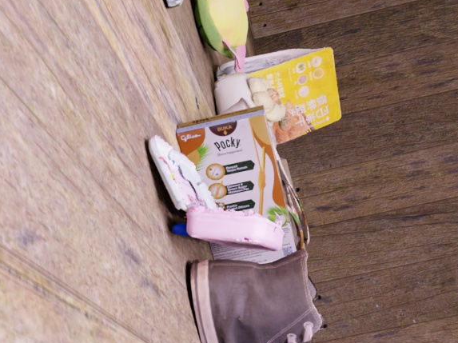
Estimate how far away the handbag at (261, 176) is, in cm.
98.9
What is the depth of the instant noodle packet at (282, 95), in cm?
139.4
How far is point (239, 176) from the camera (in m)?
0.855
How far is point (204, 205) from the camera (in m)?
0.697
